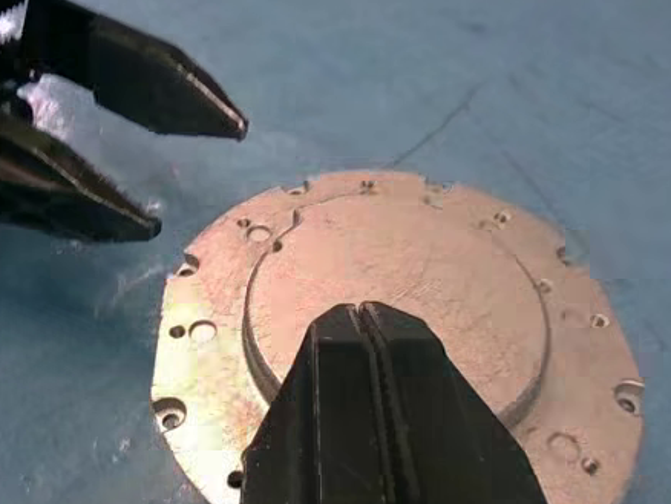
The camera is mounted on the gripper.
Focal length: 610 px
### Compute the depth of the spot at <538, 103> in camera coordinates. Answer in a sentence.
It's roughly 24.2 cm from the lens.

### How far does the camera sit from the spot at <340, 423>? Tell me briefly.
Roughly 6.7 cm.

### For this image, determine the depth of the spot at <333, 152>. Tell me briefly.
22.2 cm or so.

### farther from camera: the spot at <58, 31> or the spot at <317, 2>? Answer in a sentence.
That's the spot at <317, 2>.

